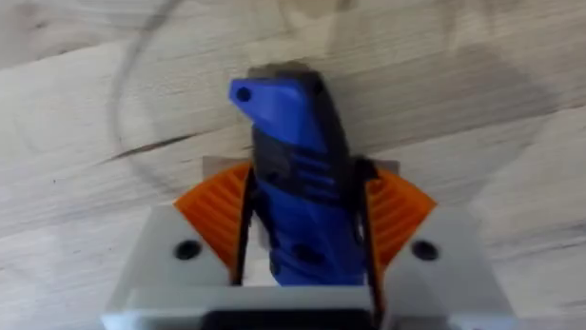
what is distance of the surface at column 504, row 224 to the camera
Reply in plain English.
Approximately 21.1 cm.
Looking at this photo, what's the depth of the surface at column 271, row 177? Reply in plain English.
Roughly 17.2 cm.
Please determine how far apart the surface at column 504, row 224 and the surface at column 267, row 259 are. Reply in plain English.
About 14.8 cm, straight-line.
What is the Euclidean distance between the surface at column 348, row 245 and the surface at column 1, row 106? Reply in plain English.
I get 19.8 cm.
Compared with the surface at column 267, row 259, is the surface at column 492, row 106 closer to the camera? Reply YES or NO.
YES
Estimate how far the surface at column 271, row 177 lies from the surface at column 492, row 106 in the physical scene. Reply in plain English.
Looks like 12.4 cm.
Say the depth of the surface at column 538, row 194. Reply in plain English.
The depth is 20.3 cm.
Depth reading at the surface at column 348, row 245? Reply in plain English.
Estimated at 17.9 cm.
